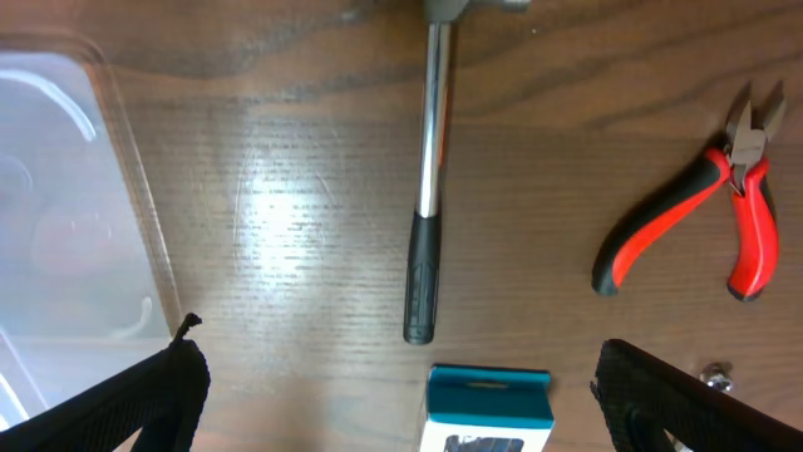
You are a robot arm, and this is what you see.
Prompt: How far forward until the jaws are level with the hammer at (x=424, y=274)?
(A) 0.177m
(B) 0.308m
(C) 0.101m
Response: (C)

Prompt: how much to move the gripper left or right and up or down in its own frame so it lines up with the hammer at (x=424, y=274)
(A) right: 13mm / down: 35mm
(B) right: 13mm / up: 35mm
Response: (A)

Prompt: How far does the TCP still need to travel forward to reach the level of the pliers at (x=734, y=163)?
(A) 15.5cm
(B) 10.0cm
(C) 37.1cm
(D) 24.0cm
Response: (B)

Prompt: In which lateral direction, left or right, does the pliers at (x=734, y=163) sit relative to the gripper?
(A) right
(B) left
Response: (A)

